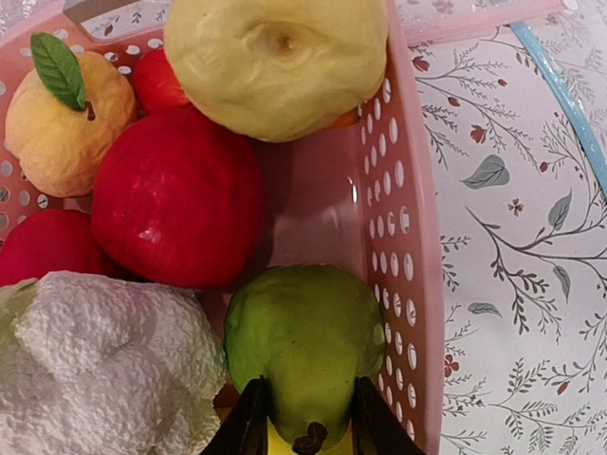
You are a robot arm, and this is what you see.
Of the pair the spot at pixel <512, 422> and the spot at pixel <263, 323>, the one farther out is the spot at pixel <512, 422>.
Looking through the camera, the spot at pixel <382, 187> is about 12.2 centimetres away.
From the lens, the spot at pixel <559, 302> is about 16.0 centimetres away.
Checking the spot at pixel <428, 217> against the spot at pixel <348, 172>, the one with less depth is the spot at pixel <428, 217>.
